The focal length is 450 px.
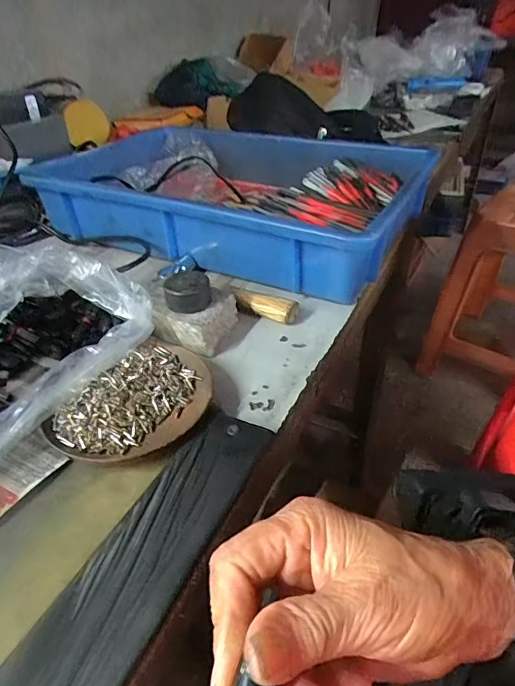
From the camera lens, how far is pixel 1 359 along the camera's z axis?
0.36m

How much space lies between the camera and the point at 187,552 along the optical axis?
230 mm

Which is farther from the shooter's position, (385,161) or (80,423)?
(385,161)

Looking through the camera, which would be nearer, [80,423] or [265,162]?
[80,423]

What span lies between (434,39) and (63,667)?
1670mm

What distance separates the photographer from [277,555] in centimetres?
18.1

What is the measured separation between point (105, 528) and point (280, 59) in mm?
1224

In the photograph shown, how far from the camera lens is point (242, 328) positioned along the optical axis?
411mm

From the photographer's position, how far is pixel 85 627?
20.2cm

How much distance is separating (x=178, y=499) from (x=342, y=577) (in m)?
0.11

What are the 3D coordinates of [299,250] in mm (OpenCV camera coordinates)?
(39, -86, 422)

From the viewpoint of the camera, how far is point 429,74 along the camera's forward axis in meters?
1.30

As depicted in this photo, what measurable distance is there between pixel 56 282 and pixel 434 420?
1.01m

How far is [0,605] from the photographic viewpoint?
0.721 feet

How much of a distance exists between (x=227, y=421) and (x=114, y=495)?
82 mm

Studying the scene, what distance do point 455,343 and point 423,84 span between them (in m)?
0.75

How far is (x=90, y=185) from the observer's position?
1.611 ft

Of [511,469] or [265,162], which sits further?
[265,162]

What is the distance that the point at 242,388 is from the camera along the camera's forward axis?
1.117 ft

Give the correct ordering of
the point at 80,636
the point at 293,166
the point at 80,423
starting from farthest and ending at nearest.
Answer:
the point at 293,166 → the point at 80,423 → the point at 80,636

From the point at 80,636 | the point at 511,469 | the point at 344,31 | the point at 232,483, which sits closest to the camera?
the point at 80,636

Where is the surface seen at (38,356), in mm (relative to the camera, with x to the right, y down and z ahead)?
(-182, 11, 374)

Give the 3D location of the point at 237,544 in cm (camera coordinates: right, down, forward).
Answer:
(-0.8, 8.2, 18.2)
